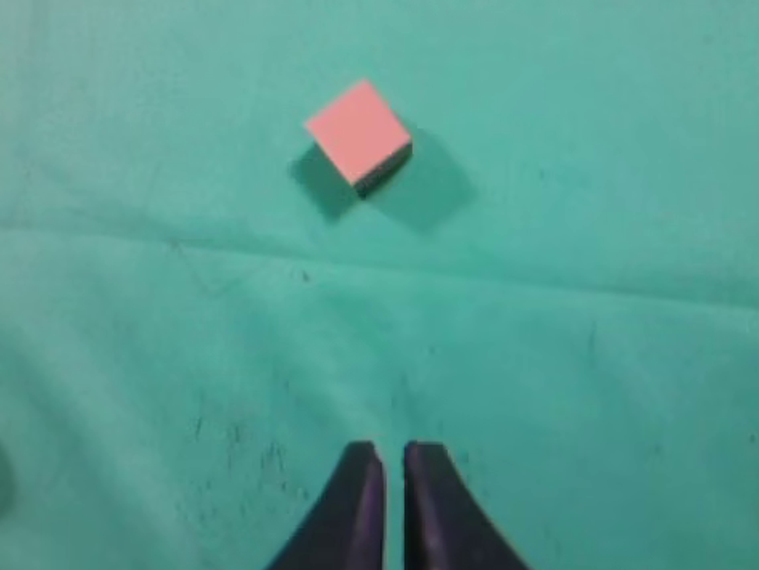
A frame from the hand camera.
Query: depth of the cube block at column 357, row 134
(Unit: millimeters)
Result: roughly 306 millimeters
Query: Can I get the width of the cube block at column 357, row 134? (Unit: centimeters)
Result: roughly 3.1 centimeters
